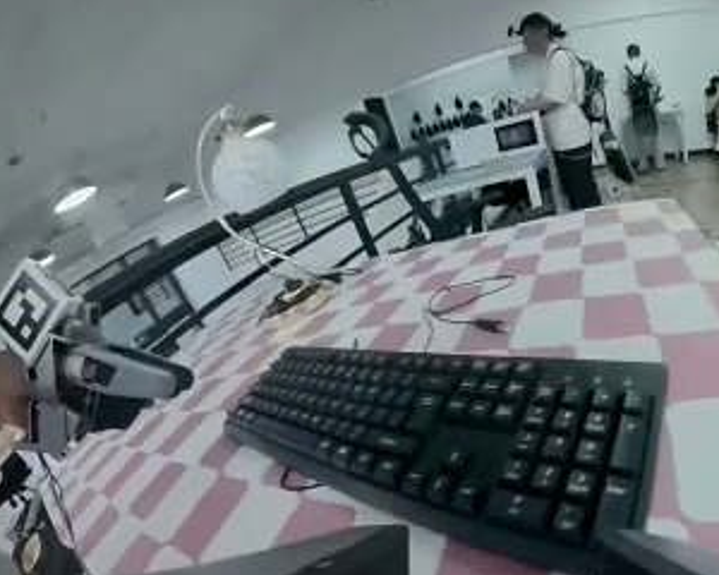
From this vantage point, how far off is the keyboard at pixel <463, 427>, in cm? 23.0 centimetres.
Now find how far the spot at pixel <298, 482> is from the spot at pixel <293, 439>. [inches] 1.5 inches.
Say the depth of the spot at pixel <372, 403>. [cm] 30.4 centimetres.
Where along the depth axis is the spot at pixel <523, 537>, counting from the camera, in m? 0.143 metres.
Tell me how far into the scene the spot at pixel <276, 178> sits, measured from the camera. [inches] 27.5 inches.
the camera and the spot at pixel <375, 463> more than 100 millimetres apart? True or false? True.
